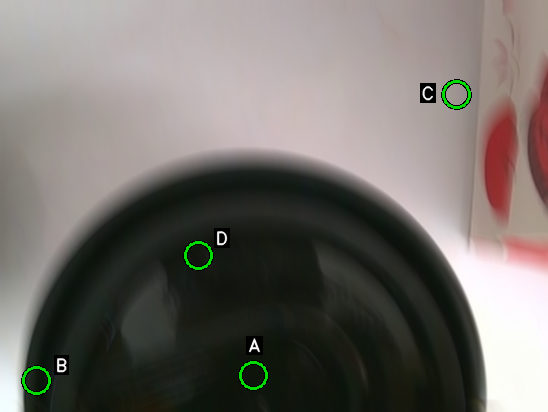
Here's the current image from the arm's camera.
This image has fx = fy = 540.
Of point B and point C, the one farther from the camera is point C.
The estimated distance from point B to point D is 3.6 cm.
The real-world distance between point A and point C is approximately 17.0 cm.
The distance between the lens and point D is 9.4 cm.
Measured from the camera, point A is 9.3 cm away.
